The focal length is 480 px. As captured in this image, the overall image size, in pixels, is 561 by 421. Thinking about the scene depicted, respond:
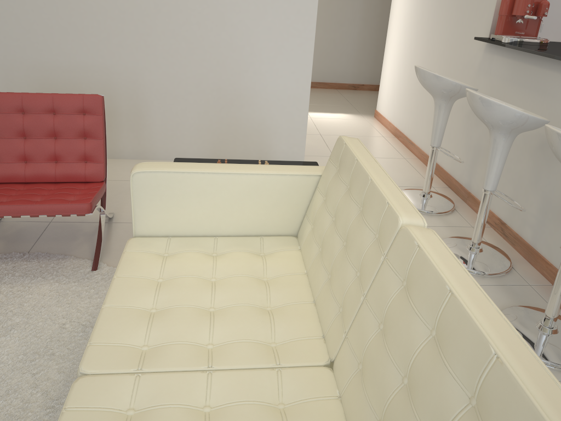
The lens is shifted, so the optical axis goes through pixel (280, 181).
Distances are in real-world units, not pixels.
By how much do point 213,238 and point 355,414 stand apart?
3.47 feet

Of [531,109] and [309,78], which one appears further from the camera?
[309,78]

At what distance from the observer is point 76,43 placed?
3.75 meters

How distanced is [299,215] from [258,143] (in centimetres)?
217

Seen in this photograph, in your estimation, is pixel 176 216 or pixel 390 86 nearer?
pixel 176 216

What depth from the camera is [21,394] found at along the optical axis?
1793 mm

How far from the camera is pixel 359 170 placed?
1.65 m

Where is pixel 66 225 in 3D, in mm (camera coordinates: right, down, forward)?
(-1335, 269, 3019)

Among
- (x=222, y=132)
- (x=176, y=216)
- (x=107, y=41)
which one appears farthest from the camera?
(x=222, y=132)

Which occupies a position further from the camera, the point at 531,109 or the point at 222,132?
the point at 222,132

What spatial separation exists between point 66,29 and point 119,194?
53.5 inches

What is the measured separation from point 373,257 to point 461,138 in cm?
283

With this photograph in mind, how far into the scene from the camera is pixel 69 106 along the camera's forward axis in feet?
9.04

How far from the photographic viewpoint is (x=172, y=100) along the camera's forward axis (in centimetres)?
400

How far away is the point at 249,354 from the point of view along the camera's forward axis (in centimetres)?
145

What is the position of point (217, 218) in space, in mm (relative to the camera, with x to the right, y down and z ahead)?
(-271, 159, 2080)

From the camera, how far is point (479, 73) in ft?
11.8

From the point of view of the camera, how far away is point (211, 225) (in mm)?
2088

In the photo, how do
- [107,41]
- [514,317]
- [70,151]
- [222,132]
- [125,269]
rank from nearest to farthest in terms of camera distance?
[125,269], [514,317], [70,151], [107,41], [222,132]

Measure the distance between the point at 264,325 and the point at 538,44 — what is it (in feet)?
8.88

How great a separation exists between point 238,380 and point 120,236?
5.93 feet

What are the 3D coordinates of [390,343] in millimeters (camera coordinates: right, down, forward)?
(260, 382, 1147)

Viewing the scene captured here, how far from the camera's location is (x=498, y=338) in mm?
851
